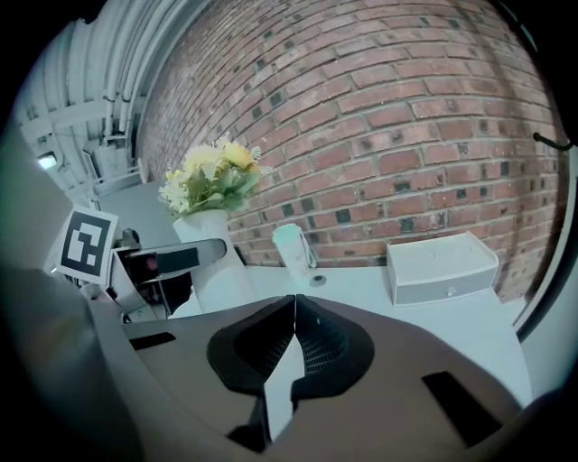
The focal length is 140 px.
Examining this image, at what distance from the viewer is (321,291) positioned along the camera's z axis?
0.378 m

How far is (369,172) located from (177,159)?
105.1cm

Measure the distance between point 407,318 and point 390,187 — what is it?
12.20 inches

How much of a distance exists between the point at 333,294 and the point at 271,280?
0.842 ft

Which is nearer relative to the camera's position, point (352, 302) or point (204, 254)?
point (204, 254)

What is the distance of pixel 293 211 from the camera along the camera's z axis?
46.1cm

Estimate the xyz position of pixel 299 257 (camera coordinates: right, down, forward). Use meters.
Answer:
(0.022, 0.083, 0.412)

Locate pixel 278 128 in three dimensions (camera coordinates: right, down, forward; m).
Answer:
(-0.042, -0.315, 0.361)

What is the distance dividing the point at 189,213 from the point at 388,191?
42.2 cm

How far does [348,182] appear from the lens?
0.348 metres

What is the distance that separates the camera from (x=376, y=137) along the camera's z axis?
26.8 cm

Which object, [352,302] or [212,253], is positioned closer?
[212,253]

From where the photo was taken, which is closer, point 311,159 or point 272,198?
point 311,159

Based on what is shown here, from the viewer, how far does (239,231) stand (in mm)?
635

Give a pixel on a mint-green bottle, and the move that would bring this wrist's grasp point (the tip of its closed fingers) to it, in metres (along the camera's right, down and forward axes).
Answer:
(292, 249), offset (0.007, 0.003, 0.295)

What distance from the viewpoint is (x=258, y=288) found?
485mm

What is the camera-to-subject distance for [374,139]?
272 millimetres

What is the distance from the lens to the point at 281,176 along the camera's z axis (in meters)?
0.426

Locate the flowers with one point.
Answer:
(212, 176)
